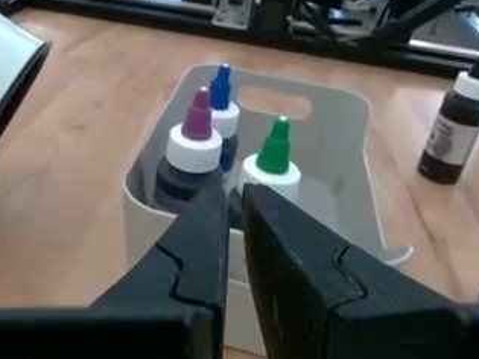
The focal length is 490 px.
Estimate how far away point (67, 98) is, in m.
0.50
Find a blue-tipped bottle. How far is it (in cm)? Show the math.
Location: (227, 111)
Edges: (223, 64), (229, 177)
Size in pixels = √((229 − 223)² + (177 − 64)²) = 113 px
True size ≈ 7.0 cm
Depth = focal length × true size ÷ size in pixels = 490 × 7.0 ÷ 113 = 30.4 cm
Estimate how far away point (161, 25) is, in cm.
73.0
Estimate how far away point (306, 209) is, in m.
0.37
